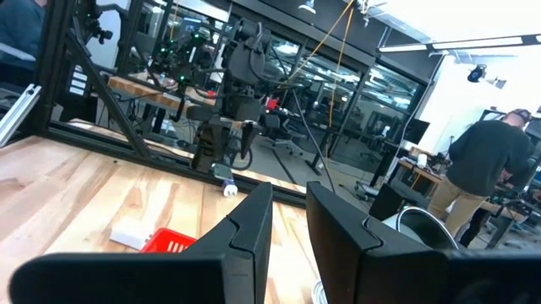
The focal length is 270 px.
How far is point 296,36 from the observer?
171.84 inches

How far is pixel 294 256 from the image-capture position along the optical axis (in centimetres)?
52.4

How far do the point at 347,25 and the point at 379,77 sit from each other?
1019 mm

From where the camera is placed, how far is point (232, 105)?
1.744 ft

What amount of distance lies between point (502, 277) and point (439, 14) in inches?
185.57

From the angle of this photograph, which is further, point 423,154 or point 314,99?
point 314,99

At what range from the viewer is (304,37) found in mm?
4375

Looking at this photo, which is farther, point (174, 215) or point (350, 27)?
point (350, 27)

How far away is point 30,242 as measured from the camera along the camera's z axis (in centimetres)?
33.1

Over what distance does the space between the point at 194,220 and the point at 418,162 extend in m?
3.565

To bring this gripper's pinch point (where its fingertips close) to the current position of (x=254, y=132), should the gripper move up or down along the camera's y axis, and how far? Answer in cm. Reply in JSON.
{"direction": "up", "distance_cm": 5.4}

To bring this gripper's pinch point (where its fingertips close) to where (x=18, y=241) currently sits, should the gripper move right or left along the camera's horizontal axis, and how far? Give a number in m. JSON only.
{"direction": "left", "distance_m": 0.310}

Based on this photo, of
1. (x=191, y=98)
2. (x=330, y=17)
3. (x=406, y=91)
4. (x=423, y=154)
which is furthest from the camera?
(x=406, y=91)

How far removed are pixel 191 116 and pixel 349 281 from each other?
50.3cm

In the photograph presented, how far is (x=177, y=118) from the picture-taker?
157.2 centimetres

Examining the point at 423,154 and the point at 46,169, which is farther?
the point at 423,154

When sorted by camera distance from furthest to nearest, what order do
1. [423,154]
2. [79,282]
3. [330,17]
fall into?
[330,17] > [423,154] > [79,282]

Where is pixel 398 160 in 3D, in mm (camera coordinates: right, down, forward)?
(1695, 150, 3604)

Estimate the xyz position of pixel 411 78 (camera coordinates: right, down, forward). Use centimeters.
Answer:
(244.6, -123.0, 472.6)

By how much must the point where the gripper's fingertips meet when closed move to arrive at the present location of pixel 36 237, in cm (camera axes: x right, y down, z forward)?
(-30.1, 9.2, 23.2)

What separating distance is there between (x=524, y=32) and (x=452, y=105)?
1.235 m

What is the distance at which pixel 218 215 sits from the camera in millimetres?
562

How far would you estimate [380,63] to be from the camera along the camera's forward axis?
15.186ft

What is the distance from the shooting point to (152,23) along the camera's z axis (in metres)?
3.258

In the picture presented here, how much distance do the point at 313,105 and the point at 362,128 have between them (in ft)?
3.205

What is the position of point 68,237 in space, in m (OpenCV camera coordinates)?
(-0.265, 0.117, 0.360)

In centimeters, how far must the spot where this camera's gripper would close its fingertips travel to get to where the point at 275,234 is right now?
49.4
